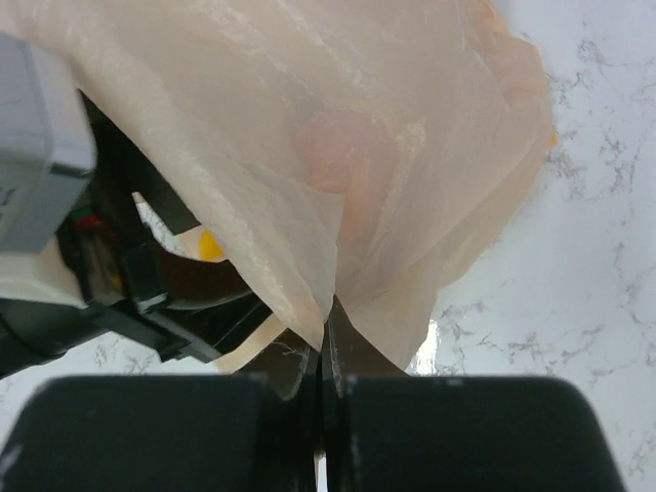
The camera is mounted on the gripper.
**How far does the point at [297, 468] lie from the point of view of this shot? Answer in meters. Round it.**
About 0.06 meters.

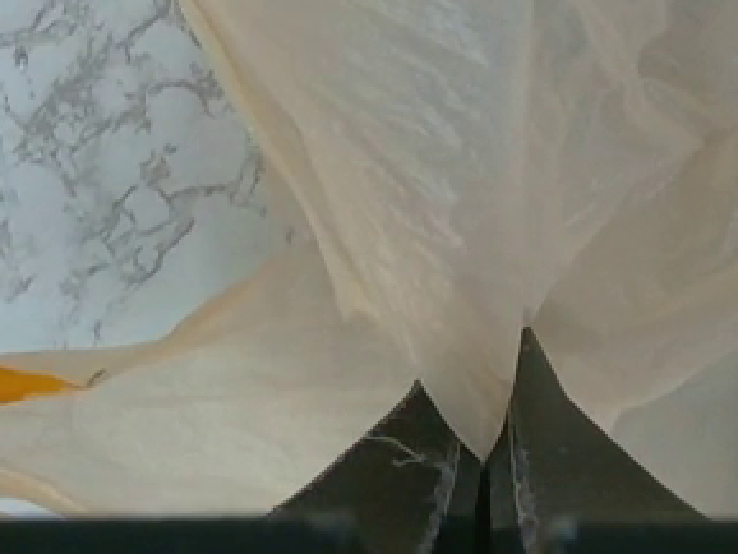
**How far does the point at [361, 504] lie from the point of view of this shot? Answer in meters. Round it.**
About 0.08 meters.

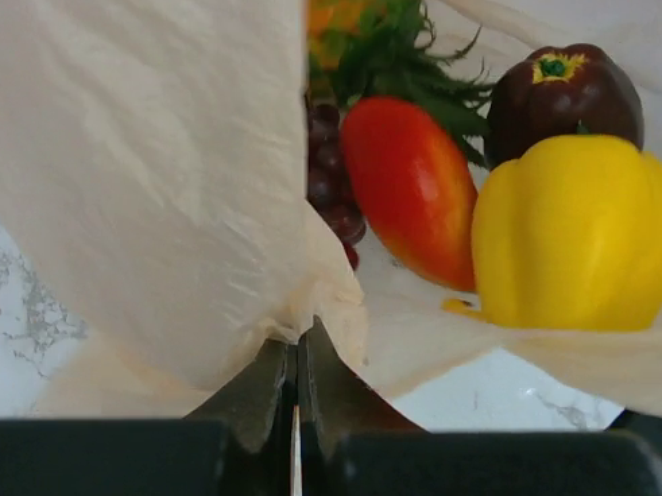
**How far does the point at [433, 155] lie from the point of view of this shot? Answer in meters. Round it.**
About 0.25 meters.

